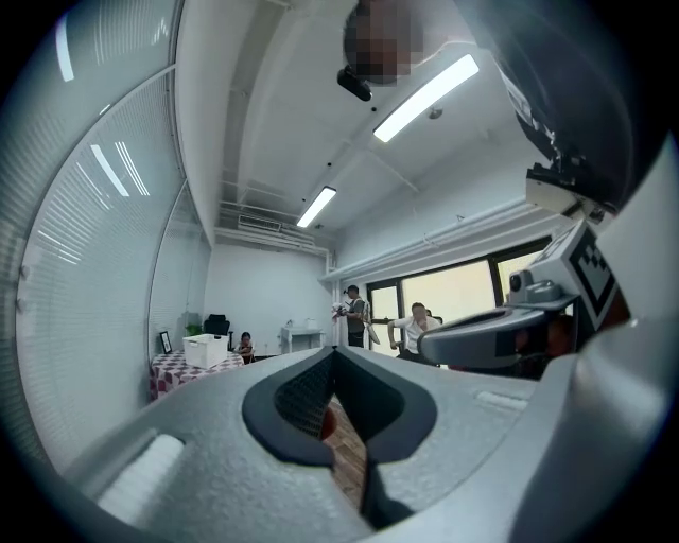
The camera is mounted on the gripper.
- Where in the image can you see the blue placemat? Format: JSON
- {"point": null}
